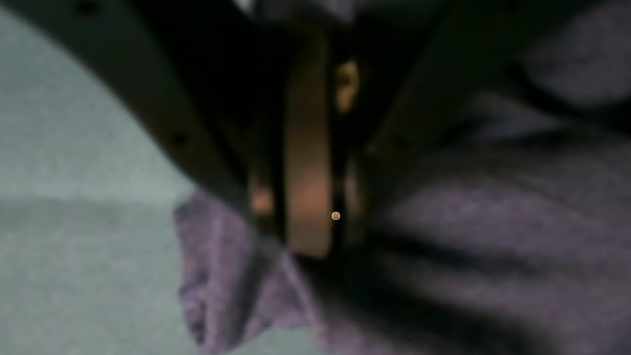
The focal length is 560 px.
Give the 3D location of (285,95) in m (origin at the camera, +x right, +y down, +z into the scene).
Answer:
(-0.005, -0.014, 0.095)

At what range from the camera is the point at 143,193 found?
0.159 meters

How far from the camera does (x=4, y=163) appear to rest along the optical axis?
153 millimetres

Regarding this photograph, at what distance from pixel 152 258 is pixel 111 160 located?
31 mm

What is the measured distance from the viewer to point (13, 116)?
0.152 metres

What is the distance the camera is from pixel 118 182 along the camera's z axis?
0.516 ft

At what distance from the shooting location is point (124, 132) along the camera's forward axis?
15.6cm

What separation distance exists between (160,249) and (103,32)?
0.111 m

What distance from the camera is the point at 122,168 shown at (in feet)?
0.515

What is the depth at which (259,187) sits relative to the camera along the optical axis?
0.093 m

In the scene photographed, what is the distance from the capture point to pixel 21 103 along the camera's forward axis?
151 millimetres

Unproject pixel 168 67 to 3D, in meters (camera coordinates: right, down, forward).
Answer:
(-0.017, -0.013, 0.064)

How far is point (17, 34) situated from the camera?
0.489 ft

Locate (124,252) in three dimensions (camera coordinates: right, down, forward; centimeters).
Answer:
(-5.6, 2.2, 16.0)
